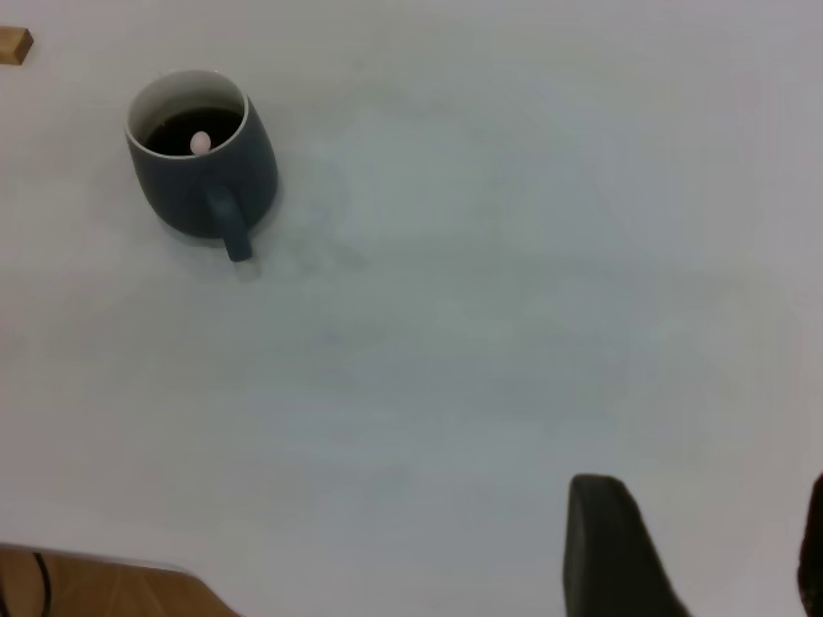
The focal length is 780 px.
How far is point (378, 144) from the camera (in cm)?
61.6
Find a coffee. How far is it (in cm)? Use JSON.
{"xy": [170, 140], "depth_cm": 55.1}
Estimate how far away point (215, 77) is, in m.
0.54
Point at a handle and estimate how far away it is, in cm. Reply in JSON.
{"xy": [224, 208], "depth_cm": 51.6}
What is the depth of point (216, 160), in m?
0.50
